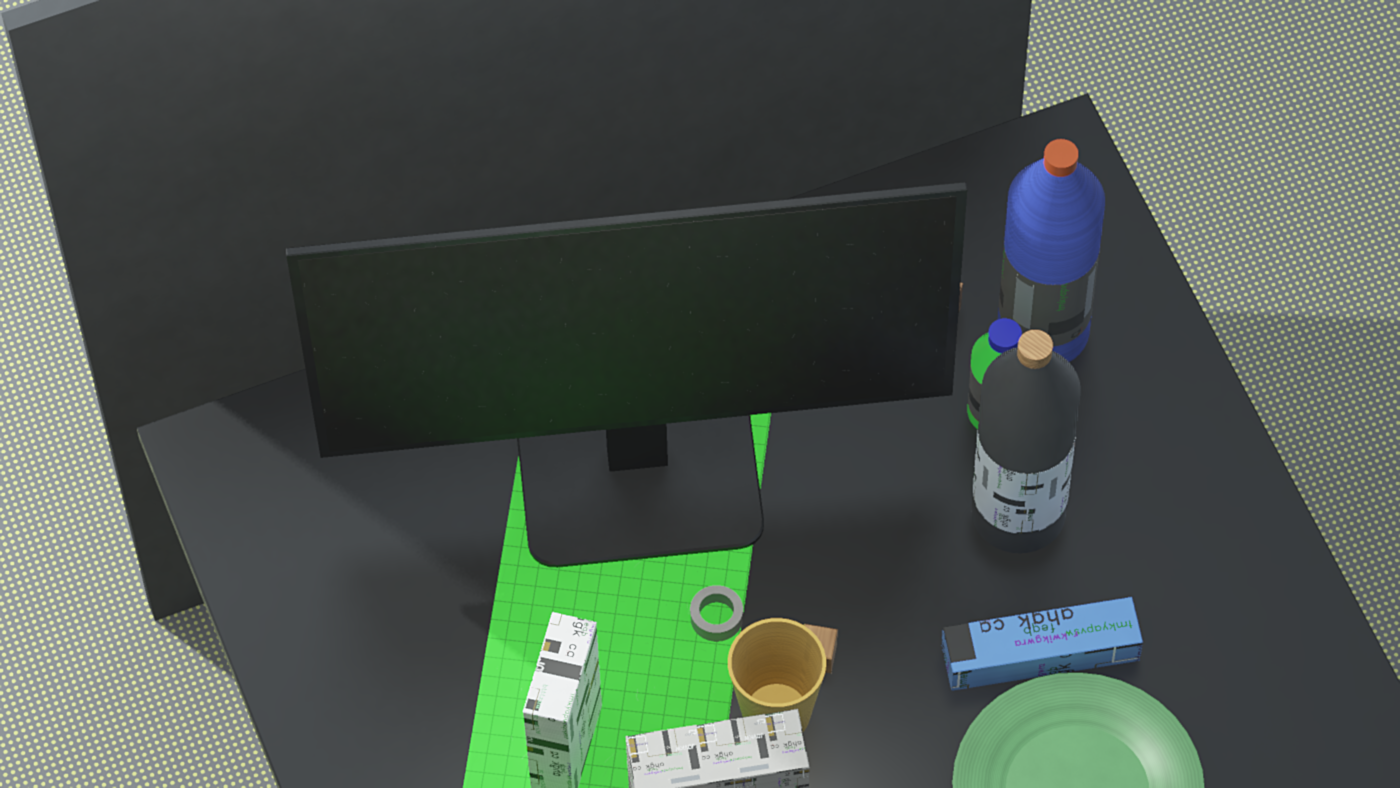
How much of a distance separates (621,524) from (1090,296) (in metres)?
0.484

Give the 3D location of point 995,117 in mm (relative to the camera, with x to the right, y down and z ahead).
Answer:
(306, -287, 4932)

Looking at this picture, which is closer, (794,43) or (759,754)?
(759,754)

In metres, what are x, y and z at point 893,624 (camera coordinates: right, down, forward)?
(0.177, 0.211, 4.365)

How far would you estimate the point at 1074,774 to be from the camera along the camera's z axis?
14.059 feet

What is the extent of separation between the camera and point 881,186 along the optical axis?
4596 mm

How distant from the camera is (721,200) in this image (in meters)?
4.856

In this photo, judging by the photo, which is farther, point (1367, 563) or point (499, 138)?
point (1367, 563)

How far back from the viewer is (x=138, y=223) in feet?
14.665

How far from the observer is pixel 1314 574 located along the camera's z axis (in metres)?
4.386

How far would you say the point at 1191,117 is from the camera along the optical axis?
543.6 centimetres

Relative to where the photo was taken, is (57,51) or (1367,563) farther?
(1367,563)

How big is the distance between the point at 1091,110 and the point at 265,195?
2.649 ft

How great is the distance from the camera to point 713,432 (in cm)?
445.1

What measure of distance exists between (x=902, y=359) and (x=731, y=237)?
286 mm

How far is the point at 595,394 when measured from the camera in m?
4.281

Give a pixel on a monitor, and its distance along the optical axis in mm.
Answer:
[632,351], 4220 mm

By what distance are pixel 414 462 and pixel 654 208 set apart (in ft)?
1.622
